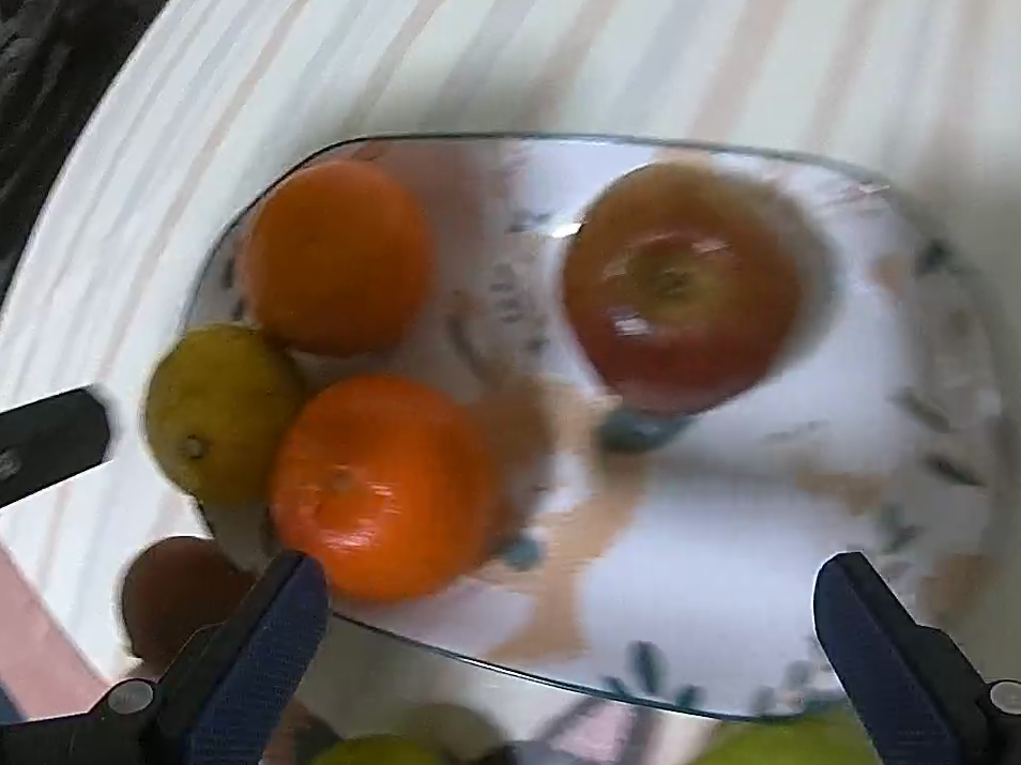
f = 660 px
The apple near <682, 290>: how wide? Answer: ~52mm
What's the camera's distance to the yellow lemon near <225, 396>? Answer: ~169mm
checking depth order, the apple near <682, 290> or the orange near <337, 261> nearer the camera? Answer: the apple
